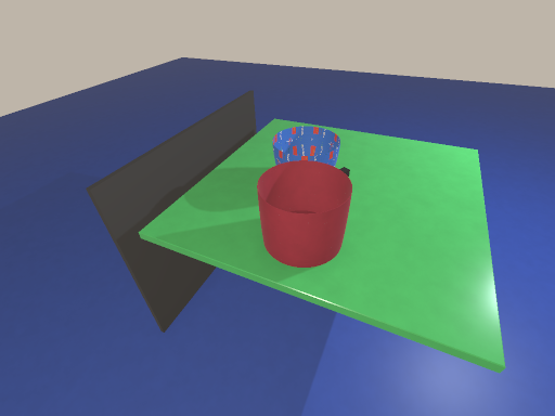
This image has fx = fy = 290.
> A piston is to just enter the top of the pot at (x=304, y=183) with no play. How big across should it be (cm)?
24.7
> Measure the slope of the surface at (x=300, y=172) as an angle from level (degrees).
90
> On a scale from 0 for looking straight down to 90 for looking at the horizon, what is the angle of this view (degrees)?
51
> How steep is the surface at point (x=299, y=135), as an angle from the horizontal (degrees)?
85
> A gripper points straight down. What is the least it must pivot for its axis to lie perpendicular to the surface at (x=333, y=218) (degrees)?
90
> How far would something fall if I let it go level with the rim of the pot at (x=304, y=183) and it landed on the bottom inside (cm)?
18.7
